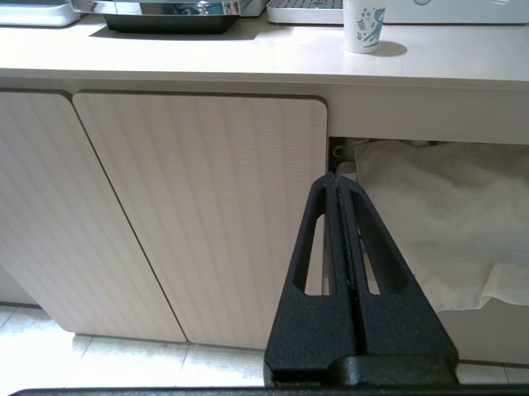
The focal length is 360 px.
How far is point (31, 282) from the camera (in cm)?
96.9
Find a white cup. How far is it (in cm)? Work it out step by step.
Position in the image: (360, 21)
Endpoints: (344, 26), (382, 26)
Span in the image = 382 - 344 = 38 px
Actual span ≈ 5.7 cm
Distance from the camera = focal length · actual span / span in the image = 360 · 5.7 / 38 = 54.0 cm
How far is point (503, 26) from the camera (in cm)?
67.2
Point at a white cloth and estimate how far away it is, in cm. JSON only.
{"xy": [521, 221], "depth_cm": 78.2}
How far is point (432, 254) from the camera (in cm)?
83.1
